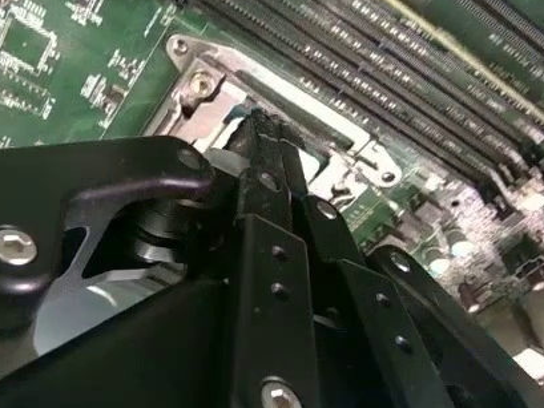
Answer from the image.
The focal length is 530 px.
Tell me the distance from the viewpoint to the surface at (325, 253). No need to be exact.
roughly 4 in

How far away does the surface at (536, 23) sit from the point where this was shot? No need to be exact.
roughly 7 in

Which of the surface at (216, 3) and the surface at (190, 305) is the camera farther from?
the surface at (216, 3)

